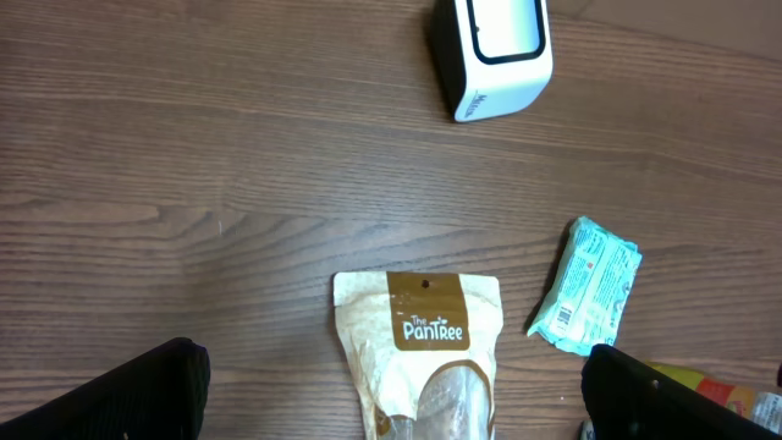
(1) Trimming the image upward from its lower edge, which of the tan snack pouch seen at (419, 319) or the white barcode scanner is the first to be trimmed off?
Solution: the tan snack pouch
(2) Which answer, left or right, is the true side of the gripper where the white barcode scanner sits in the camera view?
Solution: right
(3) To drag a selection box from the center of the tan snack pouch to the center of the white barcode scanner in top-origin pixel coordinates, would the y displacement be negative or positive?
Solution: negative
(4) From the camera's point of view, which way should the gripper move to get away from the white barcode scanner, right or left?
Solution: left
